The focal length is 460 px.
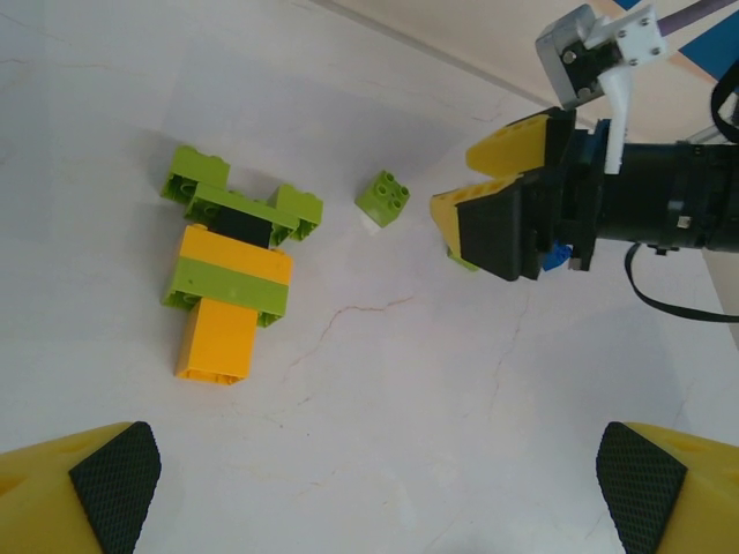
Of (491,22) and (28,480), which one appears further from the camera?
(491,22)

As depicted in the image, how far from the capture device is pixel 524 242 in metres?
0.250

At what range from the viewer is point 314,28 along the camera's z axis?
39.6 centimetres

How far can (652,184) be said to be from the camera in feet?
0.776

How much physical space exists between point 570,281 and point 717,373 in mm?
320

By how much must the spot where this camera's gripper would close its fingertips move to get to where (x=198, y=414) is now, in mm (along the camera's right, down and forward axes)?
(-96, 41, 153)

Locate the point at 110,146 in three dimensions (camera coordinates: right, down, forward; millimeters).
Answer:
(-155, -78, 268)

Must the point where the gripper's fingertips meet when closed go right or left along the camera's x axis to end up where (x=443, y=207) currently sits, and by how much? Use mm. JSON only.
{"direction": "right", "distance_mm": 42}

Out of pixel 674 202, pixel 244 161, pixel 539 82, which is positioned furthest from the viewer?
pixel 539 82

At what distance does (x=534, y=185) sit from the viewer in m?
0.231

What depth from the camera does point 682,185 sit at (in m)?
0.231

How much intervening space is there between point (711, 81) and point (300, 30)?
2.039 ft

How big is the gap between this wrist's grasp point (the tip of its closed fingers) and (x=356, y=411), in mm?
214

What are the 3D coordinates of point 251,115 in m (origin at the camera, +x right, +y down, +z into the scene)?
(-0.087, -0.117, 0.330)

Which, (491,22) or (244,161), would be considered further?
(491,22)

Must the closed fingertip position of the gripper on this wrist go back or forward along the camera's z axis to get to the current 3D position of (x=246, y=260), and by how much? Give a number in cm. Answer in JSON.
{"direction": "forward", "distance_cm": 16.2}

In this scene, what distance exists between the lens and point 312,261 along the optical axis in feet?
1.046

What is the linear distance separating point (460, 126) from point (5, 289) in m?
0.401

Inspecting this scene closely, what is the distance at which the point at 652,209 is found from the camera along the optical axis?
239mm

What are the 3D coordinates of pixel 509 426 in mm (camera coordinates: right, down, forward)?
(115, 124, 372)

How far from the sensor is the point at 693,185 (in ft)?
0.755

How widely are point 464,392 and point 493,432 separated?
0.040 meters

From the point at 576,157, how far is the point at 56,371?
0.941ft

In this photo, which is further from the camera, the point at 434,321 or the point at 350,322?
the point at 434,321

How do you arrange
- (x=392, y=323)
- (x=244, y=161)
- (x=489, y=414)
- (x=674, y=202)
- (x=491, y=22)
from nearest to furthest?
(x=674, y=202) < (x=244, y=161) < (x=392, y=323) < (x=489, y=414) < (x=491, y=22)

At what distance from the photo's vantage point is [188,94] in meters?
0.308

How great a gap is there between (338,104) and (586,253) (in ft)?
0.779
